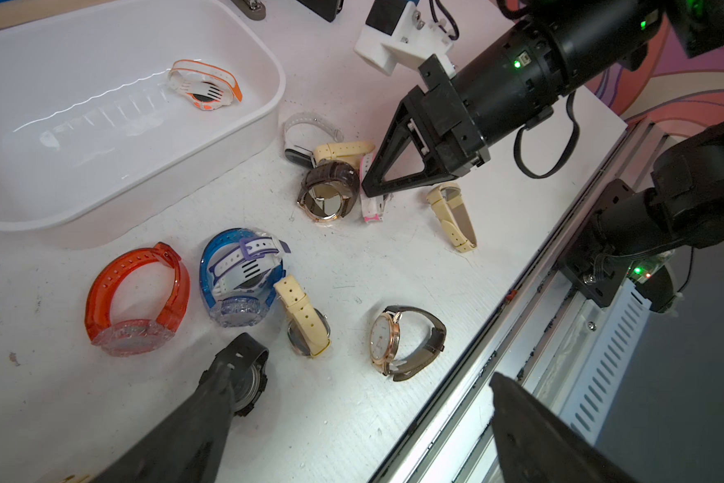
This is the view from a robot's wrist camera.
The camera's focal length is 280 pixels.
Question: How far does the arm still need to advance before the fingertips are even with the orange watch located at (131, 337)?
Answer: around 0.074 m

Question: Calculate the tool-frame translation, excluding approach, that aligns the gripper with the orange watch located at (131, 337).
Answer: 0.152 m left / 0.052 m down

